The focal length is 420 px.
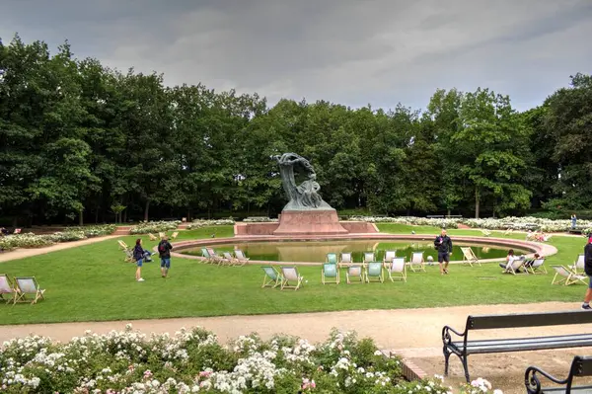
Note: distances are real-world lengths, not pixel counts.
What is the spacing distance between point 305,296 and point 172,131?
41.6 m

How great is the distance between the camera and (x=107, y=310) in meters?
10.2

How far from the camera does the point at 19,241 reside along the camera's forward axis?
2389 cm

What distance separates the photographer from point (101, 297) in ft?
38.3

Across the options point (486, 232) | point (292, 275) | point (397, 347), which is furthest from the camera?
point (486, 232)

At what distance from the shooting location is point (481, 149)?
168 feet

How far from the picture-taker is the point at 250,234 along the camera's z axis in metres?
32.6

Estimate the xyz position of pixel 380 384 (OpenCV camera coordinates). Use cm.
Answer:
(97, 216, 482)

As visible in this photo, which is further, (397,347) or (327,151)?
(327,151)

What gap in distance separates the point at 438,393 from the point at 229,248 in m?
22.2

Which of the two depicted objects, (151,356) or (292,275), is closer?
(151,356)

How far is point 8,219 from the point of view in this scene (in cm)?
4203

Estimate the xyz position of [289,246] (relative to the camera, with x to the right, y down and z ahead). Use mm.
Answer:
(-406, 3126, 26531)

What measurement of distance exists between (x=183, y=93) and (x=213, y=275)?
4122 cm

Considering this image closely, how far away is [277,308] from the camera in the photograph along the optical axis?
33.6 ft

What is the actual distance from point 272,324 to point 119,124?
40.5 meters

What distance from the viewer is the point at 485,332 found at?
803 centimetres

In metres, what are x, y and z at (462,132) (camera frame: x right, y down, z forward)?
(19.46, -7.51, 49.00)

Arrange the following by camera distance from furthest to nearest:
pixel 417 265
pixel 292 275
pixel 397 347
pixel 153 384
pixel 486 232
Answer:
pixel 486 232
pixel 417 265
pixel 292 275
pixel 397 347
pixel 153 384

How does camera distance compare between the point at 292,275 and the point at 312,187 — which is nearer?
the point at 292,275

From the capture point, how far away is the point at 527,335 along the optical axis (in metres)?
7.76

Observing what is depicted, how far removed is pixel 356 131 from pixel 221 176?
64.6 feet

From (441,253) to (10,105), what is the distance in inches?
1430
